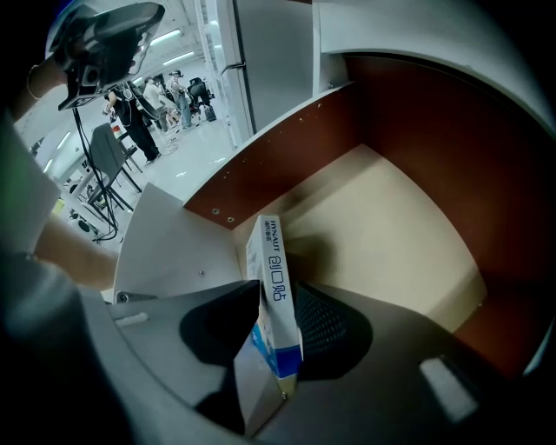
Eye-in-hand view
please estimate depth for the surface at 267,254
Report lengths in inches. 3.9in
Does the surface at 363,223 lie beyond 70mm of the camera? yes
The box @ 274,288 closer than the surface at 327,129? yes
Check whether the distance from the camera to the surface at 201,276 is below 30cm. yes
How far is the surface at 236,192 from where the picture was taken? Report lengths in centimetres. 17.2cm
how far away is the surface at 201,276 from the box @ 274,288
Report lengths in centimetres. 9.4cm
